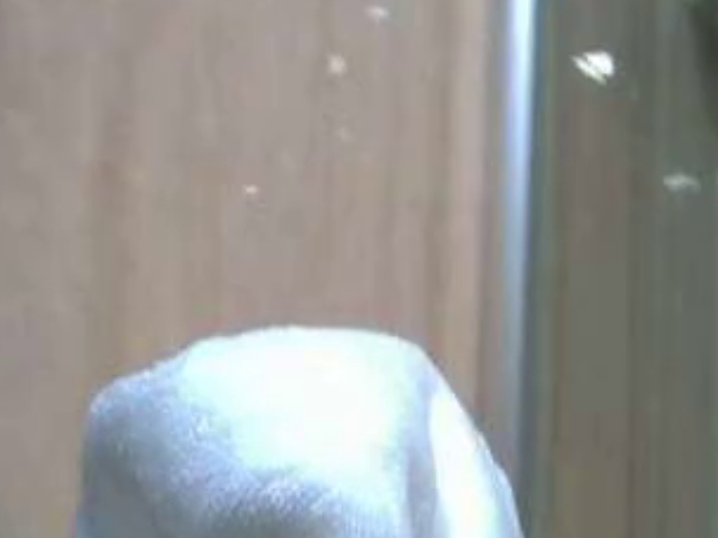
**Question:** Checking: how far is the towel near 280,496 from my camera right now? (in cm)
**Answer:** 19.3 cm.

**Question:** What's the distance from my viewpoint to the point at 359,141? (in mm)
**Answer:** Close to 601 mm.

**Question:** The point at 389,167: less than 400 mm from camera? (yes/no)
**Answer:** no

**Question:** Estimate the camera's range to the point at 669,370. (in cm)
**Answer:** Somewhere near 66.6 cm.

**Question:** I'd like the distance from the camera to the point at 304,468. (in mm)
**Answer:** I'd estimate 197 mm.

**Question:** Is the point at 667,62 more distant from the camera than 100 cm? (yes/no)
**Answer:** no

